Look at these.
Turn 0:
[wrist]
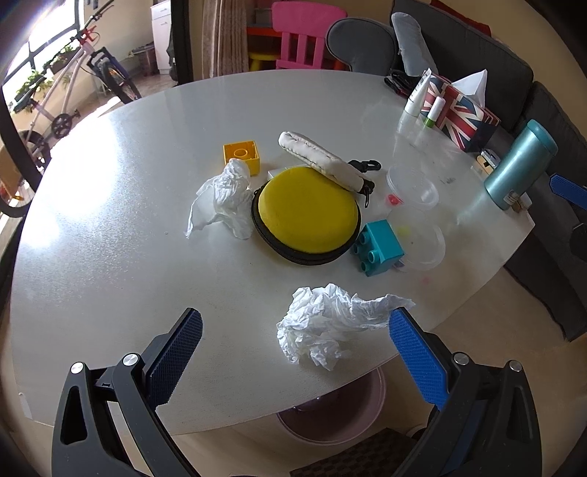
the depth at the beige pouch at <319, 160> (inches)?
5.9

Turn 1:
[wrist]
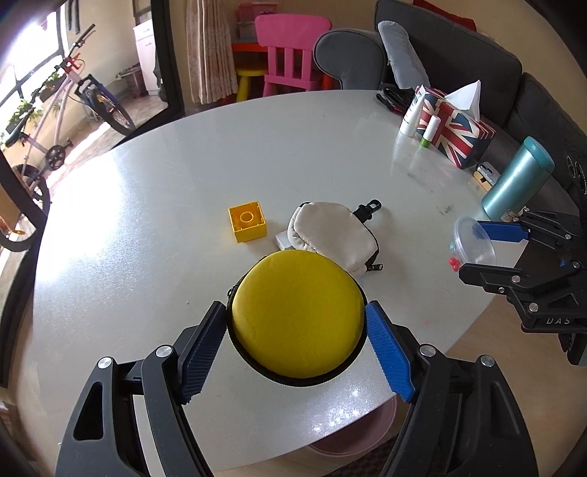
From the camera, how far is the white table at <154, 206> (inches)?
9.7

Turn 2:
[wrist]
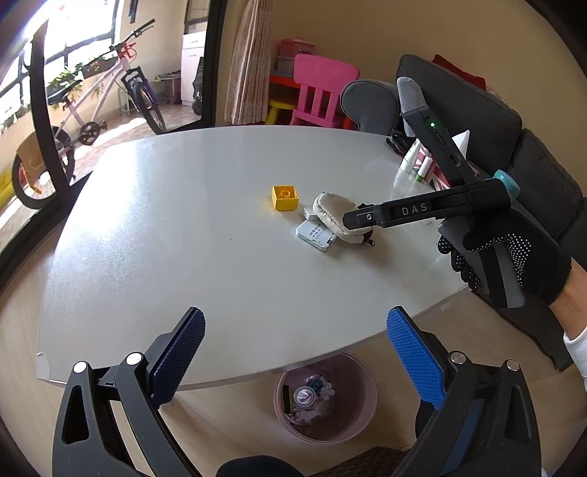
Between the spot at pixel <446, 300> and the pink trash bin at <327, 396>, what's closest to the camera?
spot at pixel <446, 300>

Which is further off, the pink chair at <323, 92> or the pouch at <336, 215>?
pink chair

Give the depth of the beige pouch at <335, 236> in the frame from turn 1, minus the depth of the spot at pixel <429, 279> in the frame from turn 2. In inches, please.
-3.1

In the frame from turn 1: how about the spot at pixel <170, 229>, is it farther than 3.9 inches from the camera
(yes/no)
yes

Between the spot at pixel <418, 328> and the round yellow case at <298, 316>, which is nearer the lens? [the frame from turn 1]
round yellow case at <298, 316>

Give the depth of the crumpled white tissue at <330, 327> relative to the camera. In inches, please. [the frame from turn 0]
4.7

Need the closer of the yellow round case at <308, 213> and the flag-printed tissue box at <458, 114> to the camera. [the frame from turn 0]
yellow round case

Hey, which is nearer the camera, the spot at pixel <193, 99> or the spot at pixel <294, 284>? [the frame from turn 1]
spot at pixel <294, 284>

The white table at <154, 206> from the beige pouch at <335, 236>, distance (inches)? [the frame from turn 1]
8.9

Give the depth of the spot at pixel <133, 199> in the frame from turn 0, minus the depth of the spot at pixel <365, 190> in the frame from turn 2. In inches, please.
-8.3

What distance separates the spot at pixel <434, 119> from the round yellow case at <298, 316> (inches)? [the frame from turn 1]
16.2

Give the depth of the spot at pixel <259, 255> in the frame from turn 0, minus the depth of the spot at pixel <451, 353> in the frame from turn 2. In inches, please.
4.2

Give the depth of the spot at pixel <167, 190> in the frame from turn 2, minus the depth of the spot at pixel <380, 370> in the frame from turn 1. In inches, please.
5.6

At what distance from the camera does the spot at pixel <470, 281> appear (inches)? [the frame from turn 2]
7.3

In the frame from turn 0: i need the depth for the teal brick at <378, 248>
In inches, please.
5.9

